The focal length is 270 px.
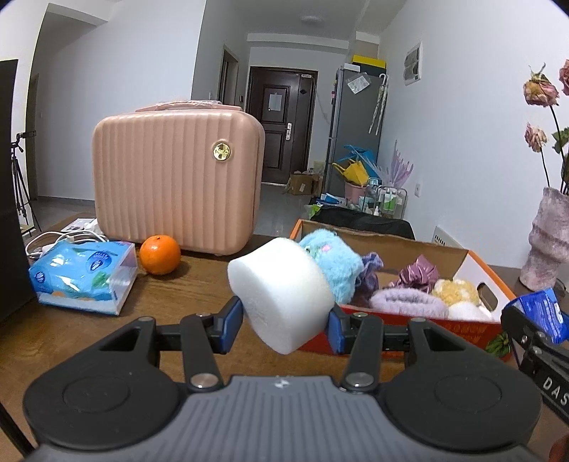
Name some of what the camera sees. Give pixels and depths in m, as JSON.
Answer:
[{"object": "blue tissue pack", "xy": [84, 275], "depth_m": 0.247}, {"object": "wooden table", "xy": [171, 302], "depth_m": 0.311}, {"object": "purple scrunchie", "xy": [418, 272], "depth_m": 0.319}, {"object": "fluffy blue plush toy", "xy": [336, 263], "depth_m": 0.248}, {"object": "white foam puck", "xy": [281, 295], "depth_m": 0.116}, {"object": "lavender rolled cloth", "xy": [409, 302], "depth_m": 0.269}]

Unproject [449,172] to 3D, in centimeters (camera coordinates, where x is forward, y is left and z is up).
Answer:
(125.5, -93.7, 37.1)

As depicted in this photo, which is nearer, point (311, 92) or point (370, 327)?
point (370, 327)

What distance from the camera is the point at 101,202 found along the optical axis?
39.5 centimetres

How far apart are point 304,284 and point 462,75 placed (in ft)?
5.316

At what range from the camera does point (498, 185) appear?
2.719ft

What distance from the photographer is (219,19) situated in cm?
225.7

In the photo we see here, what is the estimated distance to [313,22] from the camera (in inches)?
112.39

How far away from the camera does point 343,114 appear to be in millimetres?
2620

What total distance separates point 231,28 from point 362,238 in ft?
12.171

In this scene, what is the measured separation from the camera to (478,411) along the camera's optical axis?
0.124 ft

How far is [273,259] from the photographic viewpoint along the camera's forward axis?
0.125 metres

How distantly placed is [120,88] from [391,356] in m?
3.237

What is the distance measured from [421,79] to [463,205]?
1149 millimetres

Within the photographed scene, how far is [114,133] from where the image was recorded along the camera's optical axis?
1.142ft

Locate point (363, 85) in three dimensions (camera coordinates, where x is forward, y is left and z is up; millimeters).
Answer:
(2460, -874, 1660)

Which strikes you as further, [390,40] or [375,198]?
[390,40]
